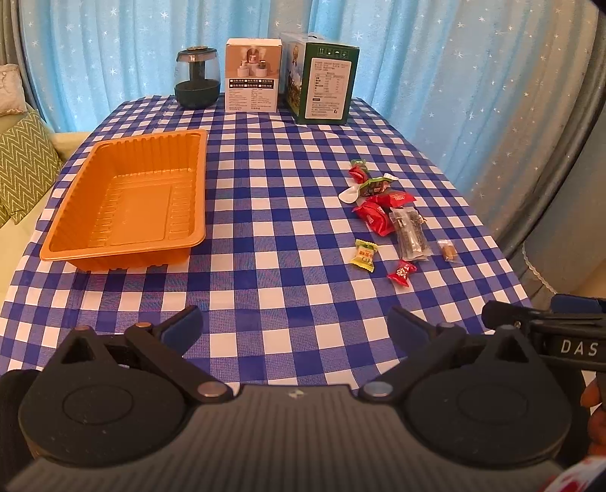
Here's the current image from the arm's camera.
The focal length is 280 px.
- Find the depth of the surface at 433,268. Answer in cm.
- It's roughly 37.2 cm from the lens.
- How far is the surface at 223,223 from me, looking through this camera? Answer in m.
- I'd estimate 0.390 m.
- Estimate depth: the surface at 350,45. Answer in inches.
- It's about 20.2 in away.
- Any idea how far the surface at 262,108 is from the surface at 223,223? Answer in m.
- Around 0.415 m, point to point.
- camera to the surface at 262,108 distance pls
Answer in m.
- Estimated at 0.665 m.
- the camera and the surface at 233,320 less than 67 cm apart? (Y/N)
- Y
